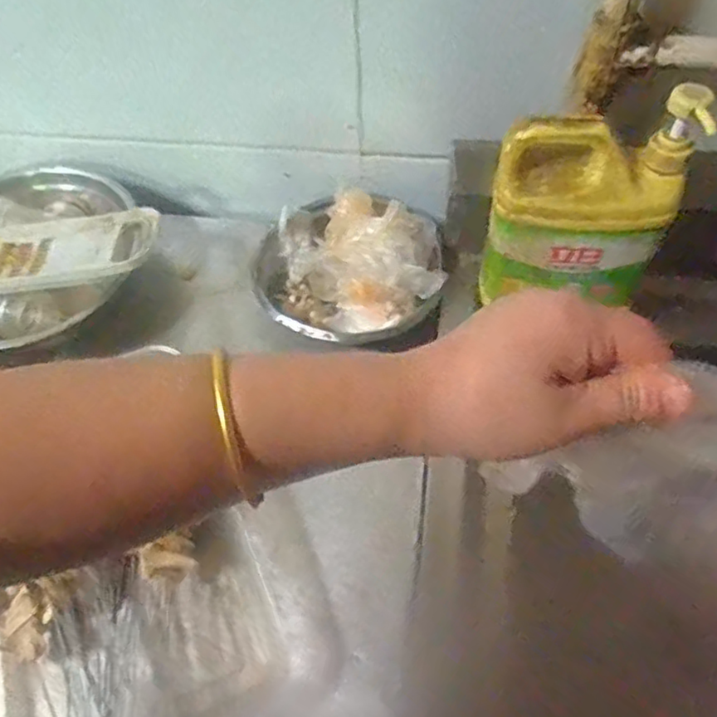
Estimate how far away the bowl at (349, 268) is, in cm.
66.9
